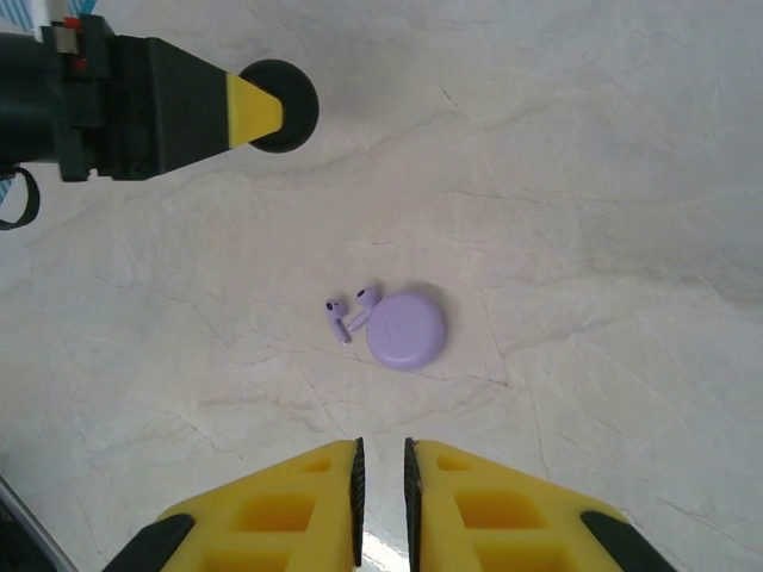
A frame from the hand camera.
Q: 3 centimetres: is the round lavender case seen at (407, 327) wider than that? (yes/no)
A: yes
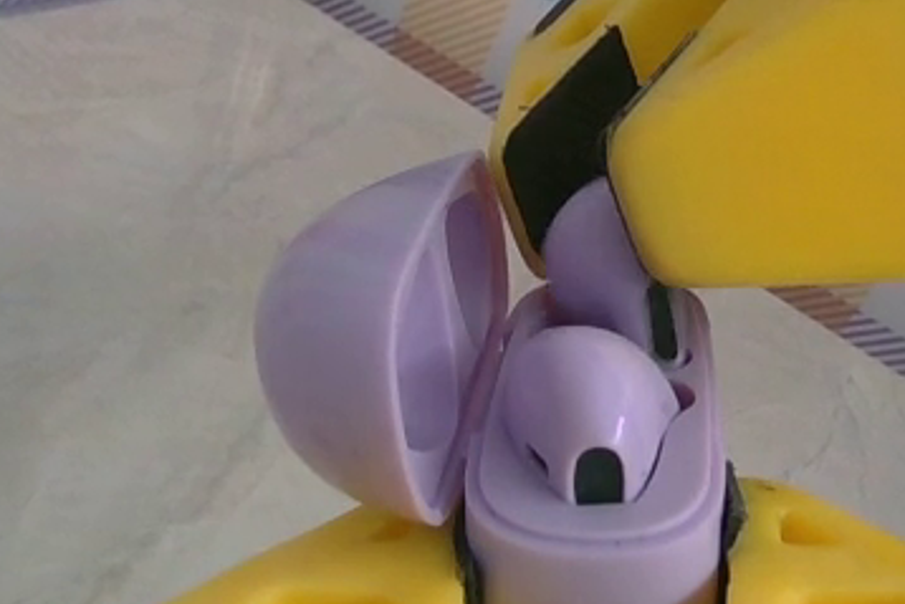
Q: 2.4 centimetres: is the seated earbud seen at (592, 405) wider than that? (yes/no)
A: no
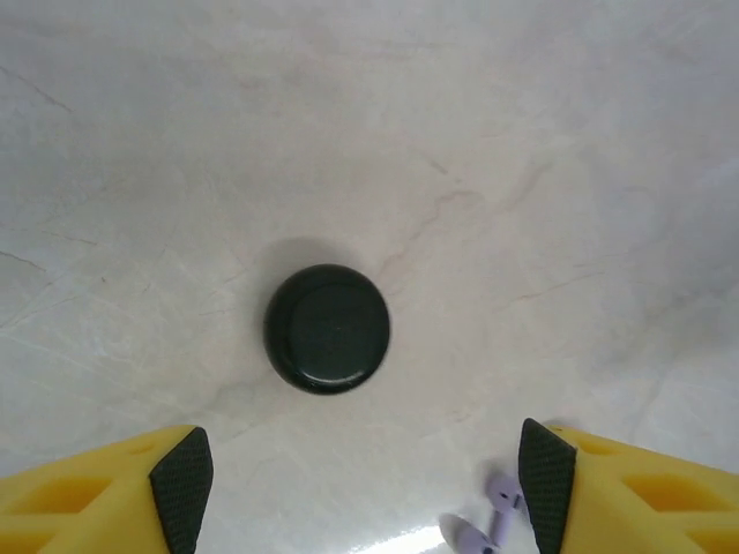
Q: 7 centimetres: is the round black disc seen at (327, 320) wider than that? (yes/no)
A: no
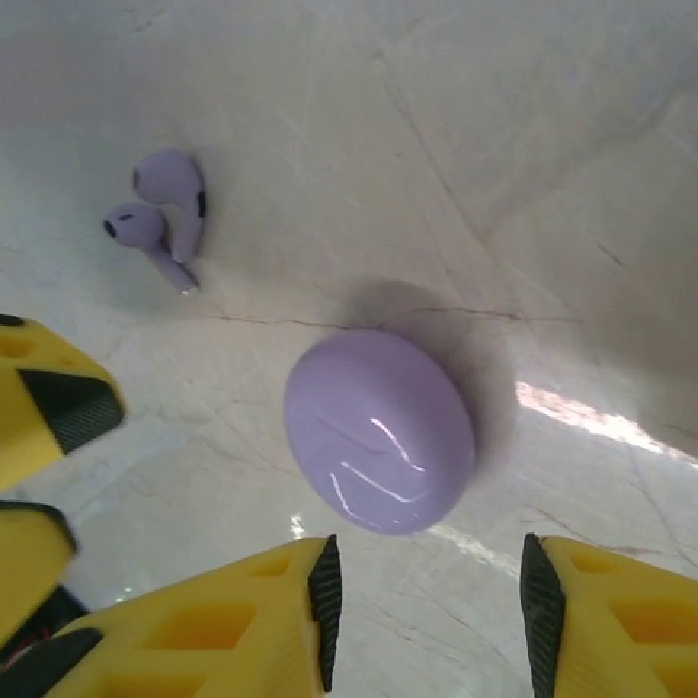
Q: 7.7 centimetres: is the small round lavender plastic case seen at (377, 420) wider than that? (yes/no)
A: no
